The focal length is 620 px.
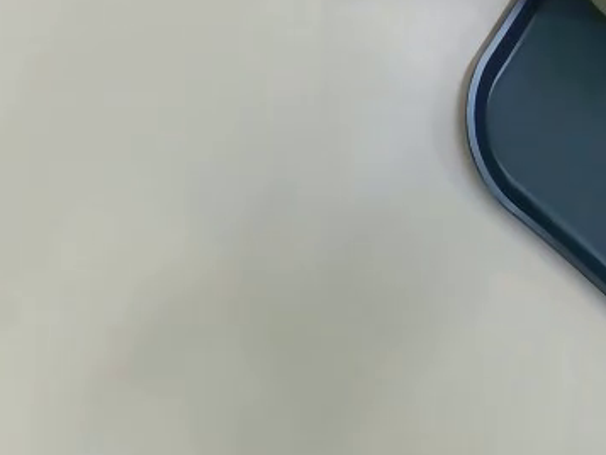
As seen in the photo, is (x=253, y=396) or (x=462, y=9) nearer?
(x=462, y=9)

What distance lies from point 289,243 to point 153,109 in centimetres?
10.5

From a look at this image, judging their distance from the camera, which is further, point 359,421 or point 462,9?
point 359,421

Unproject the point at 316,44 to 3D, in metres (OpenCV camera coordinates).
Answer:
(0.009, -0.098, 0.322)

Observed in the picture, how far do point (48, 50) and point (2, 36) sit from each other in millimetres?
33

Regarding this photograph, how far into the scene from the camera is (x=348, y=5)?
0.319 m

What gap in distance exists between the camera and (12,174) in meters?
0.335

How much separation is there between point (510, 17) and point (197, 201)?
199 mm

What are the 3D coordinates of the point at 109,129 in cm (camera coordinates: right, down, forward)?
(-10.7, -5.6, 33.0)

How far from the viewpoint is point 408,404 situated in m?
0.345

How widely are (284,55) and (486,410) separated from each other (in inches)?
9.16

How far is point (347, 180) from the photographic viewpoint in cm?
33.0

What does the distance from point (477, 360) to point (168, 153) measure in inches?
8.29

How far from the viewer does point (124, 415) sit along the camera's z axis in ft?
1.151

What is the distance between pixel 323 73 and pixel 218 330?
154 mm

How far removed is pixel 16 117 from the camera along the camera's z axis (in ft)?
1.085

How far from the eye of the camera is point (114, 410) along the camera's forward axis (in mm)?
351

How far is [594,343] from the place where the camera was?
33.7 centimetres

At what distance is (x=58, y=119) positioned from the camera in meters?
0.330

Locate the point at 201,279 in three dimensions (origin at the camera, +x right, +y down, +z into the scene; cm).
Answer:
(-5.7, 2.9, 33.9)
